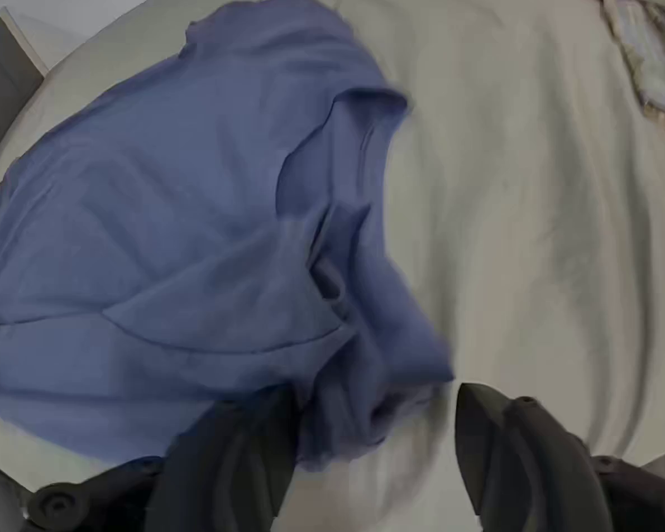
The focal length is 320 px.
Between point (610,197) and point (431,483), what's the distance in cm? Approximately 19.3 centimeters.
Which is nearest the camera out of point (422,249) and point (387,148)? Point (422,249).
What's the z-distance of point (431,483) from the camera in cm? Approximately 11.5 centimeters.
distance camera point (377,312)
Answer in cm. Approximately 18.1 centimeters.
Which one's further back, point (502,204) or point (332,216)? Point (332,216).
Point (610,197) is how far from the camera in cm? Approximately 14.2 centimeters.
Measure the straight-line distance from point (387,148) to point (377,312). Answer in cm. Approximately 11.1 centimeters.
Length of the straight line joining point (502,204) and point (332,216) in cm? Approximately 10.7 centimeters.
